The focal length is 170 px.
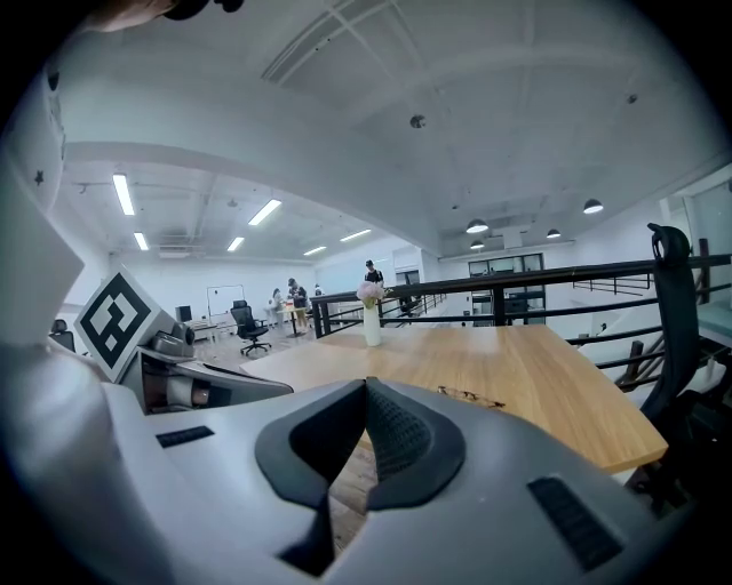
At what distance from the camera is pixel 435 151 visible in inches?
99.40

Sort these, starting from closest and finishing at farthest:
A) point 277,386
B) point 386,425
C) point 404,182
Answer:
point 386,425, point 277,386, point 404,182

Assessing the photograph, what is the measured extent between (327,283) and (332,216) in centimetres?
223.0

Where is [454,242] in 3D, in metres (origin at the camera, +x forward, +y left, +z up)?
(5.643, -3.114, 1.825)

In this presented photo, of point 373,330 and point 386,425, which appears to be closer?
point 386,425

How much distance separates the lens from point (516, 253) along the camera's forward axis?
184.67 inches

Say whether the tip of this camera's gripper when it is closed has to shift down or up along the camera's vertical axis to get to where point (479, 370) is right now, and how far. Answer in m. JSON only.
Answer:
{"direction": "down", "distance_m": 0.162}

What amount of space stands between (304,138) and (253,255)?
4.938 meters

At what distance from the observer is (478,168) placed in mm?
2794

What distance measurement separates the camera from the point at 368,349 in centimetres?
73.9

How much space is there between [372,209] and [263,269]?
477.0 centimetres

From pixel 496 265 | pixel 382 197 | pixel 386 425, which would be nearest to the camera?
pixel 386 425

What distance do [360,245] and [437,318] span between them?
5.159 metres

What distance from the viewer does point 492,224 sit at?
466.2 centimetres

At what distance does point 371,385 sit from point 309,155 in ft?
7.968

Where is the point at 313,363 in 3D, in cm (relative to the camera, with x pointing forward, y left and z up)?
(62.3, 20.6, -27.1)

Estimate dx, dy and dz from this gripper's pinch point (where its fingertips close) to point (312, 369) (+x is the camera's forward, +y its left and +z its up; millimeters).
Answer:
(465, 187, -218)

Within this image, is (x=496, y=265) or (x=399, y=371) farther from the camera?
(x=496, y=265)

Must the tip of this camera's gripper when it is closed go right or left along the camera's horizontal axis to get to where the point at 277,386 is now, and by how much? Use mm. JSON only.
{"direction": "left", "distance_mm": 72}

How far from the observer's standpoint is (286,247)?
580.9cm

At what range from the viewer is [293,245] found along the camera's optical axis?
5.858 m

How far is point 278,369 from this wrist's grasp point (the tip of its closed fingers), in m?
0.620

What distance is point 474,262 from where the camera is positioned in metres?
5.459

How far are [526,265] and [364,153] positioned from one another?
6125 mm

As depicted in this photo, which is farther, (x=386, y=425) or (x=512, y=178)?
(x=512, y=178)

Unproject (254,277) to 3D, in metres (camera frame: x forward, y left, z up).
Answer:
(5.290, 3.870, 0.575)

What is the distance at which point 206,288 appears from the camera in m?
4.152
